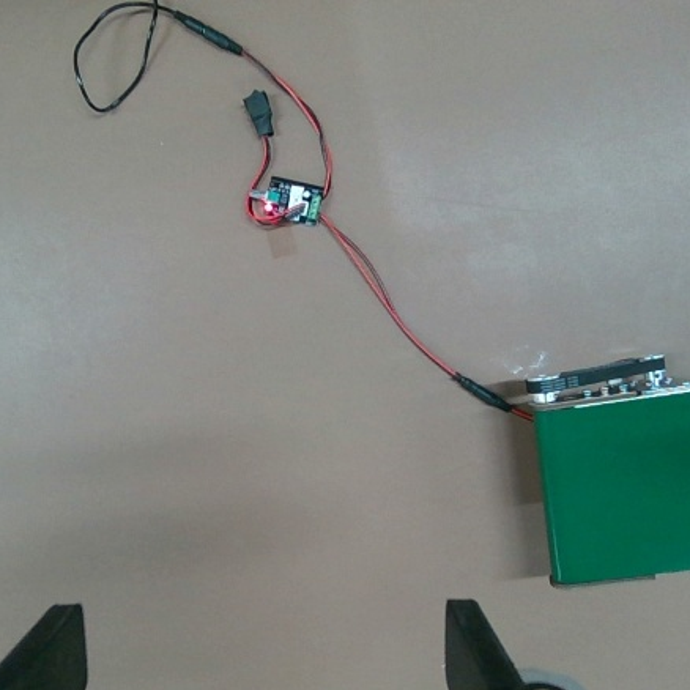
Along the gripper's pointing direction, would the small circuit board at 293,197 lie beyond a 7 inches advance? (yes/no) yes
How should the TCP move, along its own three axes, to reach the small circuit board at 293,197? 0.1 inches to the left, 7.7 inches up, 15.7 inches forward
